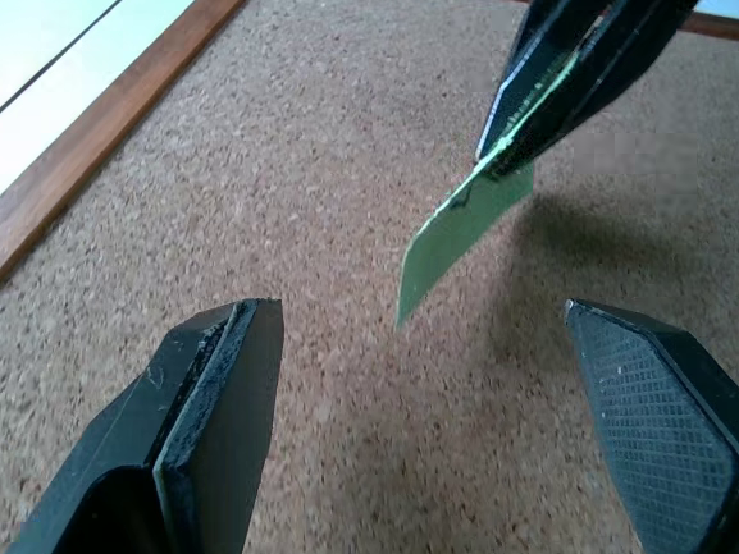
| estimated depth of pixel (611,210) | 0.164 m. |
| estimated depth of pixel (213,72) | 0.195 m. |
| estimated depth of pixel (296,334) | 0.130 m. |
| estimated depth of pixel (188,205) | 0.153 m. |
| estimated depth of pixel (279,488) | 0.108 m. |
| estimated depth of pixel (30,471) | 0.106 m. |
